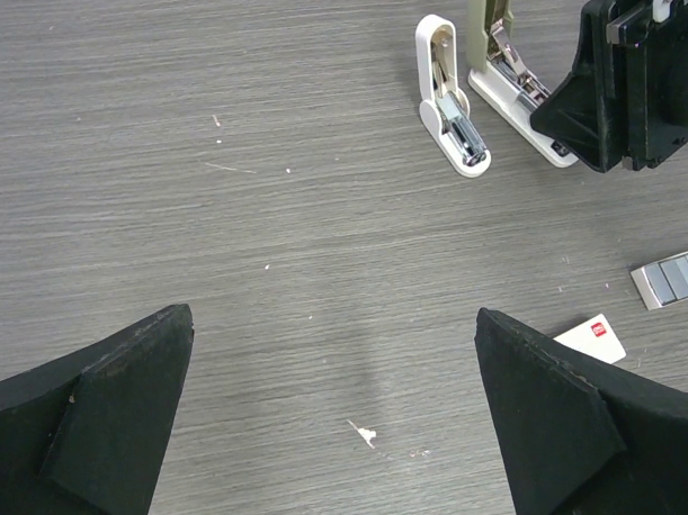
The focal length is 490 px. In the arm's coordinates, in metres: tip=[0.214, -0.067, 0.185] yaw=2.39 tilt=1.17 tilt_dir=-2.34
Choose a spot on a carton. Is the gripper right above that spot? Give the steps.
Carton: at (597, 337)
Where the gripper would land: (322, 362)
Error right in the image: about 0.177 m
Error up in the image: about 0.014 m
Image right, in the arm's axes = (cos(yaw), sin(yaw)) = (cos(2.39), sin(2.39)) = (-0.731, 0.683)
Image up, in the arm's axes = (-sin(yaw), cos(yaw)) = (-0.683, -0.731)
Move = error right * image right + error up * image up = 0.177 * (-0.731, 0.683) + 0.014 * (-0.683, -0.731) = (-0.139, 0.111) m
New position = tip + move = (0.214, -0.067) + (-0.139, 0.111) = (0.075, 0.044) m
Distance to move = sqrt((-0.139)^2 + 0.111^2) = 0.178 m
Lined up (within 0.02 m)? 0.178 >= 0.02, so no
